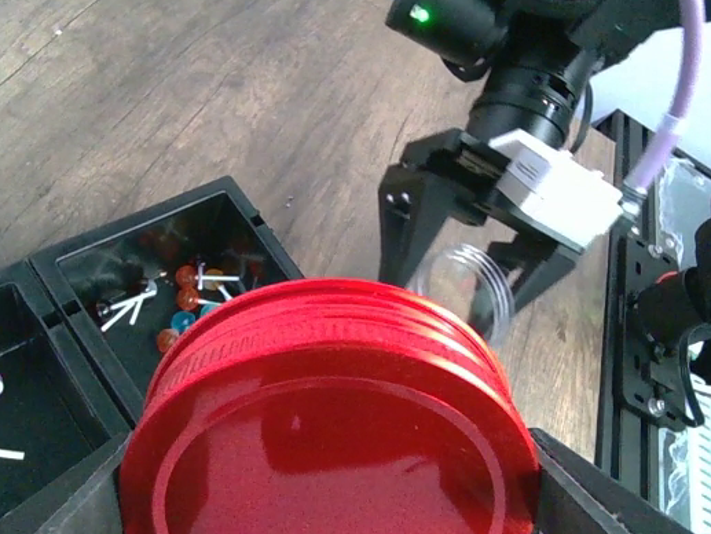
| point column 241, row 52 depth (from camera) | 48.2cm |
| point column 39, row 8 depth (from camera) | 41.3cm |
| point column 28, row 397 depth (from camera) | 28.9cm |
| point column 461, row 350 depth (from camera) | 7.8cm |
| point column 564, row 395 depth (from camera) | 45.7cm |
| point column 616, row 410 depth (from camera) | 47.5cm |
